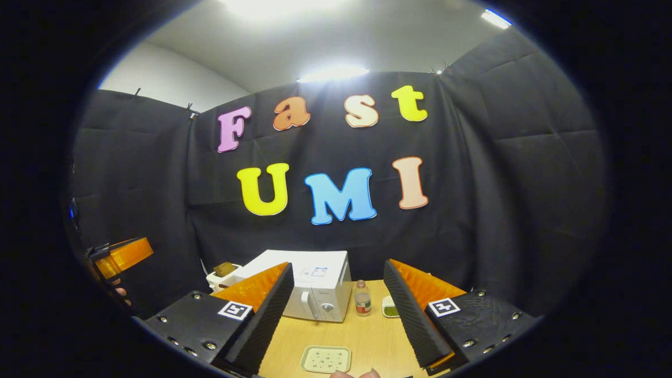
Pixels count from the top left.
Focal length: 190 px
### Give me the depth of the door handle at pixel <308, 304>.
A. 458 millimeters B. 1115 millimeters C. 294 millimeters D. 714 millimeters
A. 458 millimeters

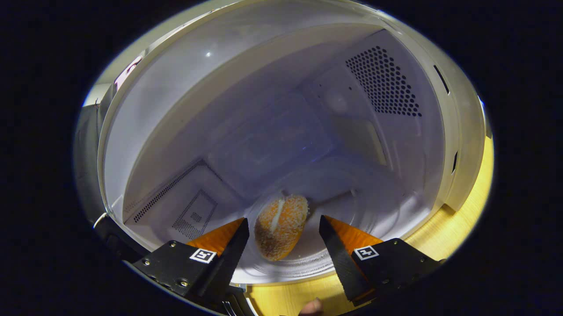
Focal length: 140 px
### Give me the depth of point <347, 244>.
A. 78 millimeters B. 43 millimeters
A. 78 millimeters

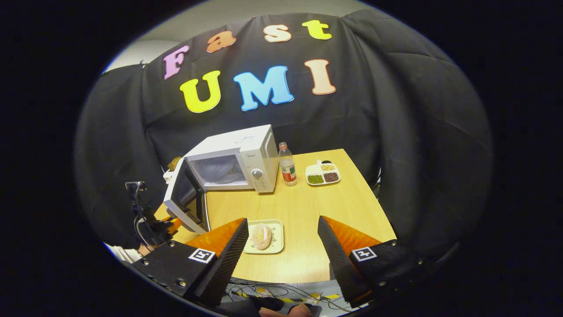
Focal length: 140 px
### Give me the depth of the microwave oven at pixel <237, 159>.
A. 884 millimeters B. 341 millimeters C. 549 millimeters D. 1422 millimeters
C. 549 millimeters

